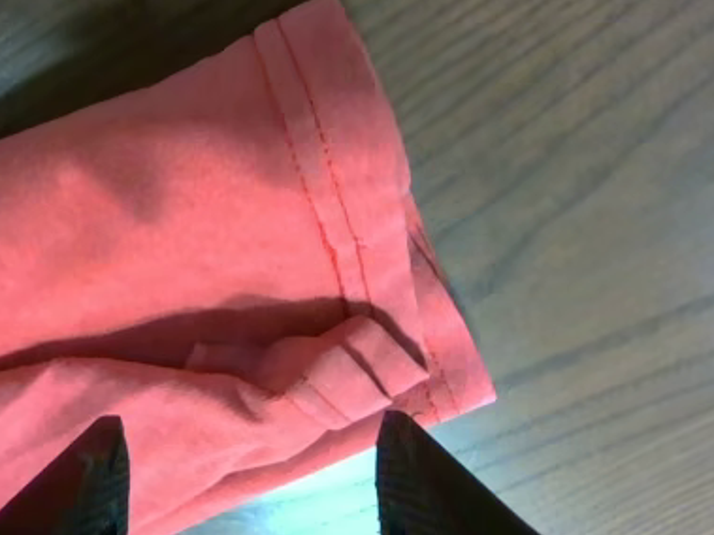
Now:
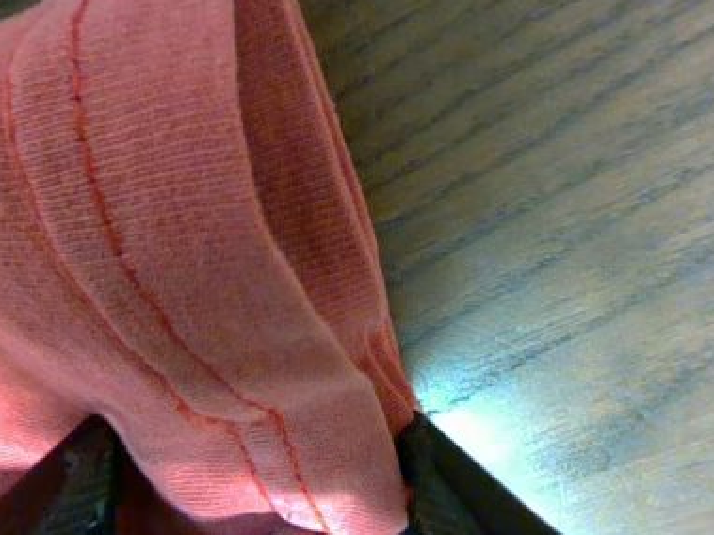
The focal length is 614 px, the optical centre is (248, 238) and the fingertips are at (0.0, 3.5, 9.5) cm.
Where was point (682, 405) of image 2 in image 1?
[527, 253]
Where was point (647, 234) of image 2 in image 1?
[502, 159]
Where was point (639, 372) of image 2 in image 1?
[503, 236]
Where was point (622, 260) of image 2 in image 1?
[491, 175]
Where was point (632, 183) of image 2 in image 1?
[493, 133]
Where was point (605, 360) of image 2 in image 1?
[485, 231]
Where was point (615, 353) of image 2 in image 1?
[490, 226]
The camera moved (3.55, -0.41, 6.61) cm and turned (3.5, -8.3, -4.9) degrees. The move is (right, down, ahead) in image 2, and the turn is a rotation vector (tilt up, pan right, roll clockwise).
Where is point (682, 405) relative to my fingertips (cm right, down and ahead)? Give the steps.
In image 1: (527, 253)
Lens distortion: small
Without the rotation = (527, 253) rotated by (-3.5, 8.3, 4.9) degrees = (640, 323)
Shift in y = 323 - 405 = -82 px
Pixels from centre = 323 - 238 = 85 px
Depth = (focal length * move down - pixels from centre * move ahead) / shift = (614 * (-0.41) - 85 * 6.61) / (-82) = (-251.74 - 561.85) / (-82) = -813.59 / (-82) = 9.9 cm
Right of the camera = (x - centre x) * depth / focal length = (682 - 248) * 9.9 / 614 = 7.0 cm
Down from the camera = (y - centre y) * depth / focal length = (405 - 238) * 9.9 / 614 = 2.7 cm
From the fingertips = (right, down, depth) - fingertips = (7.0, 2.7, 9.9) - (0.0, 3.5, 9.5) = (7.0, -0.8, 0.4) cm
Between the fingers? no
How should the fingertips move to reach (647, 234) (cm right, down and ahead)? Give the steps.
In image 1: (502, 159)
Lens distortion: small
Without the rotation = (502, 159) rotated by (-3.5, 8.3, 4.9) degrees = (617, 220)
Shift in x = 617 - 647 = -30 px
Pixels from centre = 617 - 248 = 369 px
Depth = (focal length * move right - pixels from centre * move ahead) / shift = (614 * 3.55 - 369 * 6.61) / (-30) = (2179.7 - 2439.09) / (-30) = -259.39 / (-30) = 8.6 cm
Right of the camera = (x - centre x) * depth / focal length = (647 - 248) * 8.6 / 614 = 5.6 cm
Down from the camera = (y - centre y) * depth / focal length = (234 - 238) * 8.6 / 614 = -0.1 cm
From the fingertips = (right, down, depth) - fingertips = (5.6, -0.1, 8.6) - (0.0, 3.5, 9.5) = (5.6, -3.6, -0.9) cm
Between the fingers? no
